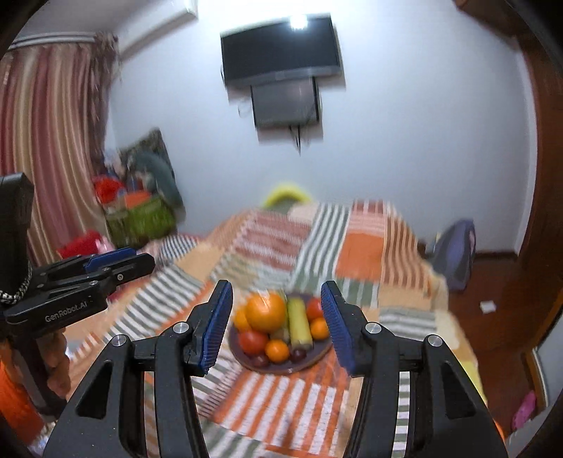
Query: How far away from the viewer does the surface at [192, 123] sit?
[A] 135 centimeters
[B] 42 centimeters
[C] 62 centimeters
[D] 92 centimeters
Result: A
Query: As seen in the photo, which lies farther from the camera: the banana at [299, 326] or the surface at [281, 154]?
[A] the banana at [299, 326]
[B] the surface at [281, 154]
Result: B
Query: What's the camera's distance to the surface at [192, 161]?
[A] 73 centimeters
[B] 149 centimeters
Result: B
